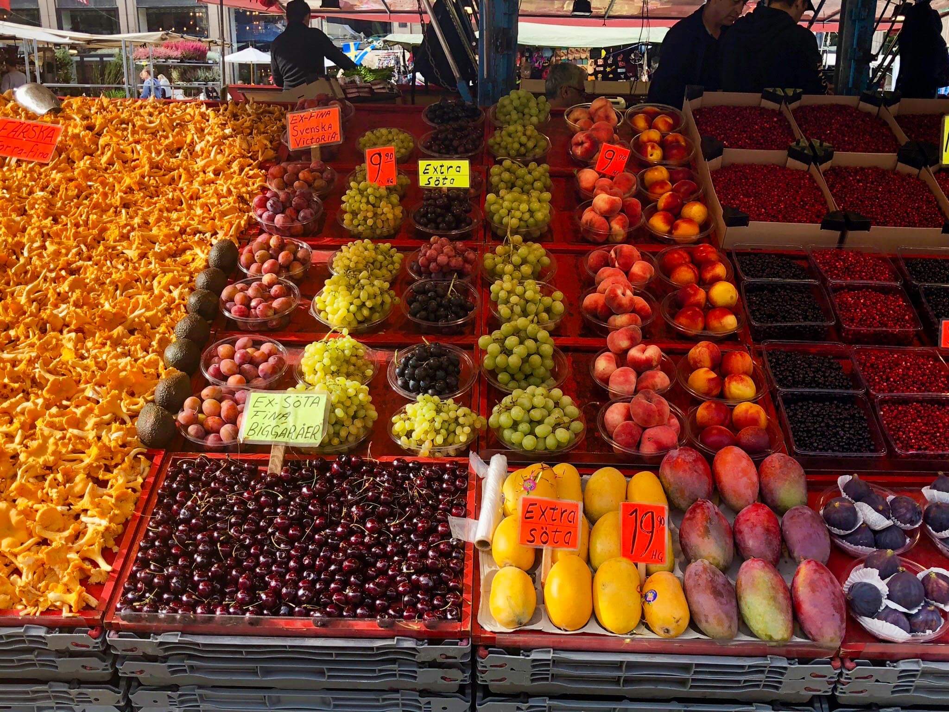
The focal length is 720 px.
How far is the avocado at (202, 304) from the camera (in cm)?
278.9
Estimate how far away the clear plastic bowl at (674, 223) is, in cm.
319.9
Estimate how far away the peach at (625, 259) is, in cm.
300.6
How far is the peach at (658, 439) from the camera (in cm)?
227.0
